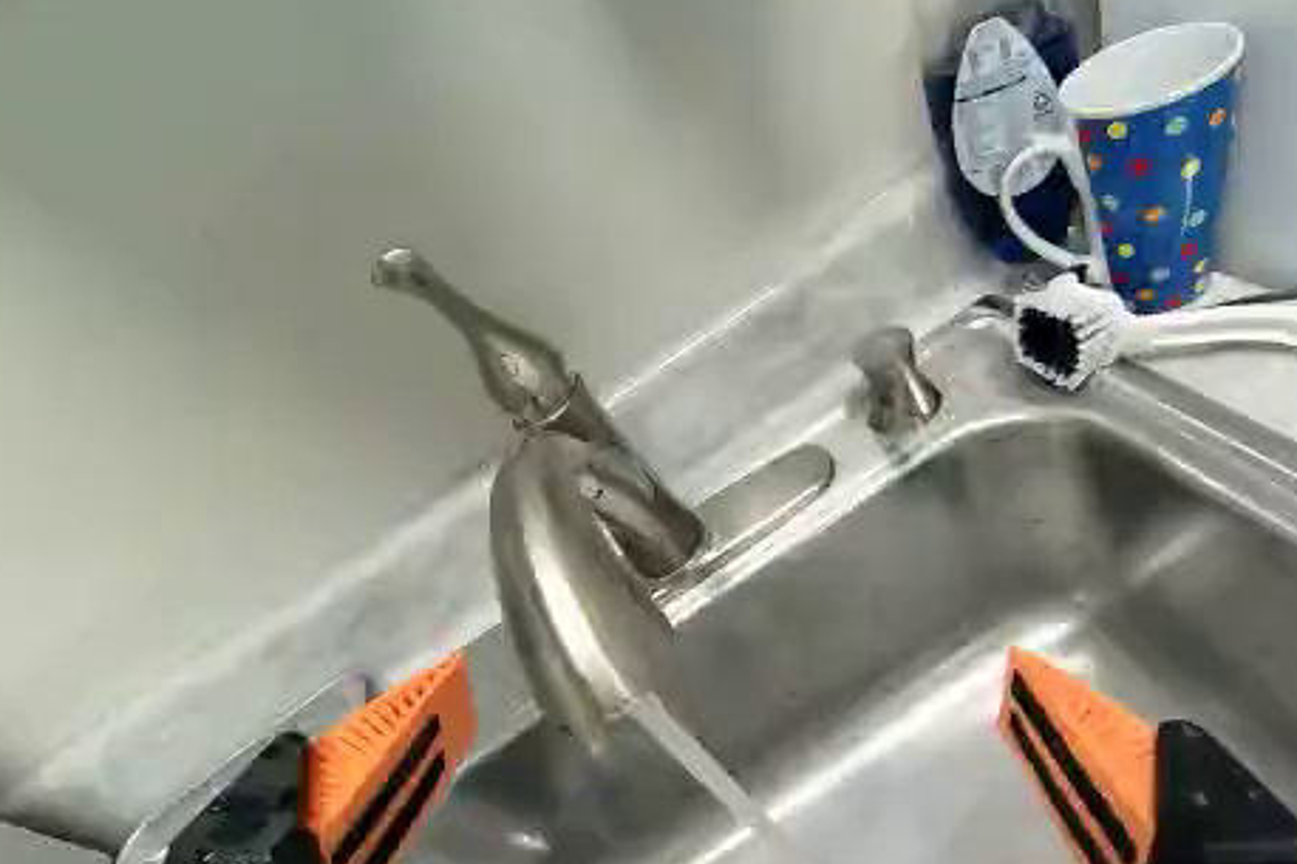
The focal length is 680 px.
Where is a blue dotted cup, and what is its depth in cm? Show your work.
Location: (1148, 103)
Endpoints: (1025, 144), (1224, 174)
Apparent size = √((1224 - 1025)² + (174 - 144)²) = 201 px
Physical size ≈ 10.7 cm
Depth = focal length · physical size / apparent size = 680 · 10.7 / 201 = 36.2 cm
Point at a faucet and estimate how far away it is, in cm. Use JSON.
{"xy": [587, 528], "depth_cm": 23.4}
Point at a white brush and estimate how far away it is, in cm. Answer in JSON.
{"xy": [1074, 330], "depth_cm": 39.8}
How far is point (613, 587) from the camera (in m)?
0.22
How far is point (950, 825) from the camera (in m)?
0.50
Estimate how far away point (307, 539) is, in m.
0.49
